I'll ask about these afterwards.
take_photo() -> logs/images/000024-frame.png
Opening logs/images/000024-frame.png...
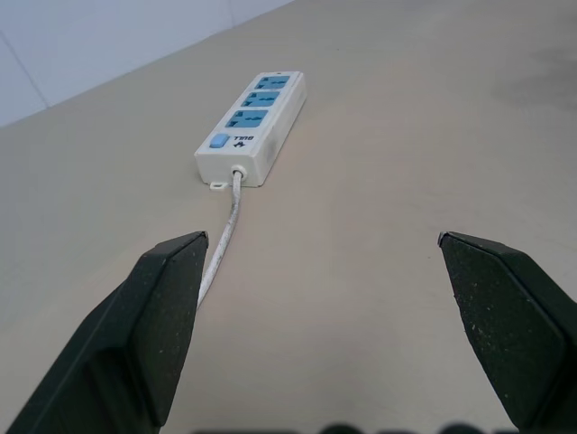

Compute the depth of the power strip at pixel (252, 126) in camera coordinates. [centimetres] 30.2 centimetres
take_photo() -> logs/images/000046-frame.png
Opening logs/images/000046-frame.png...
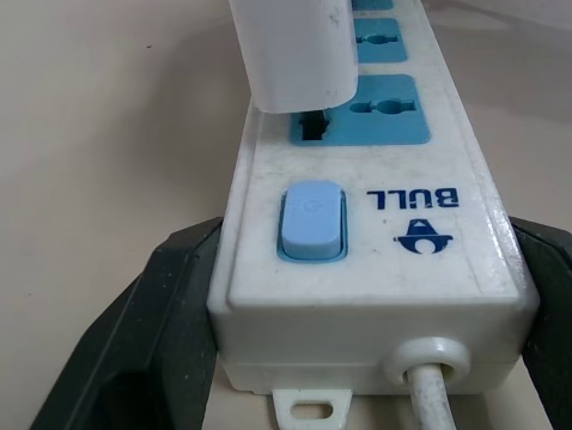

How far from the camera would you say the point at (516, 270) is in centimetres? 7.9 centimetres
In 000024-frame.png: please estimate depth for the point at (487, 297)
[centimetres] 7.9 centimetres
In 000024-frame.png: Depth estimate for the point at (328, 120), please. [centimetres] 34.7 centimetres
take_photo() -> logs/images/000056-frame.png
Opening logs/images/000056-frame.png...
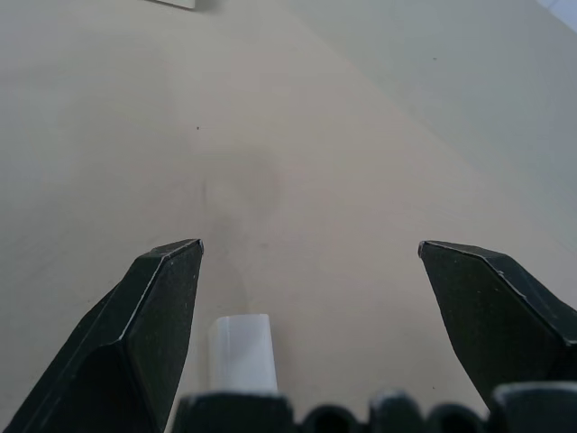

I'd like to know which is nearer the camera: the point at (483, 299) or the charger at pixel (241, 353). the point at (483, 299)
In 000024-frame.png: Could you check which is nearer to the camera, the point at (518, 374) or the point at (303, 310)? the point at (518, 374)
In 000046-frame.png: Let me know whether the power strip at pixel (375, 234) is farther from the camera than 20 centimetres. nope
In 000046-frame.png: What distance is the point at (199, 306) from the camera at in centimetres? 7.9 centimetres
